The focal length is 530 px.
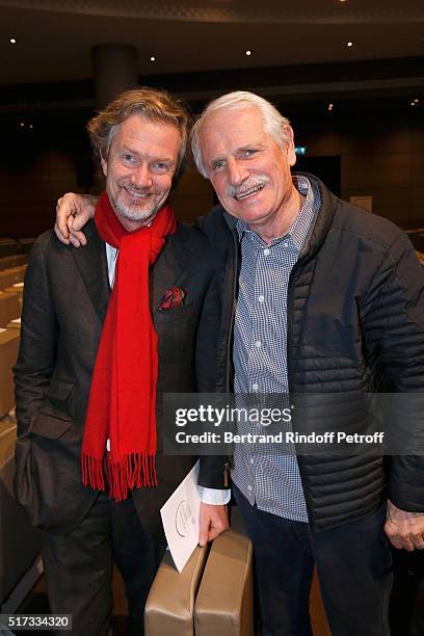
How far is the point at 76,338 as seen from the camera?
125 centimetres

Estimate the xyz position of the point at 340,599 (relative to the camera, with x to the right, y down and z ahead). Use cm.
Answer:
(30, 65, 122)

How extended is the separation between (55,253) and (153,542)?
777 millimetres

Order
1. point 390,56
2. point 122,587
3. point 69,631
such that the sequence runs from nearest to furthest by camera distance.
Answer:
point 69,631, point 122,587, point 390,56

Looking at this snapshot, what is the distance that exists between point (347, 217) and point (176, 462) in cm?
71

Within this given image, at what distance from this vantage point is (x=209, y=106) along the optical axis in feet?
3.99

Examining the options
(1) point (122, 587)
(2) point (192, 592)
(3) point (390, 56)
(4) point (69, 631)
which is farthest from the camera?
(3) point (390, 56)

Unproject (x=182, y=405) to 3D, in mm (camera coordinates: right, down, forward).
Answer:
(-73, 216, 1298)

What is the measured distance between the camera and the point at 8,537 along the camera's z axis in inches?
59.8

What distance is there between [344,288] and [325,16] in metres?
6.55

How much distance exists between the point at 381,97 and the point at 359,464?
980 centimetres

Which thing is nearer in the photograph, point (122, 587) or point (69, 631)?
point (69, 631)

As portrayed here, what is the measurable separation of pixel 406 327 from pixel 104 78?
6877 mm

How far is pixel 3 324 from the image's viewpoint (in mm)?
2779

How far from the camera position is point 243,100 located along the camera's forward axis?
1.16 m

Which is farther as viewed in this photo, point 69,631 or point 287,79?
point 287,79

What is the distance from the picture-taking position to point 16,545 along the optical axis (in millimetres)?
1562

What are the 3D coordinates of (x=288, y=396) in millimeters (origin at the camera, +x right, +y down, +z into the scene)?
(170, 175, 1177)

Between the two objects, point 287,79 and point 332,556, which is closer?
point 332,556

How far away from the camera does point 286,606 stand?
1352 millimetres

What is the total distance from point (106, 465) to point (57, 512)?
0.51 feet

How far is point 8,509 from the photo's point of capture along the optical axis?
1508 mm

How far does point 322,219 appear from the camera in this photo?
112 centimetres
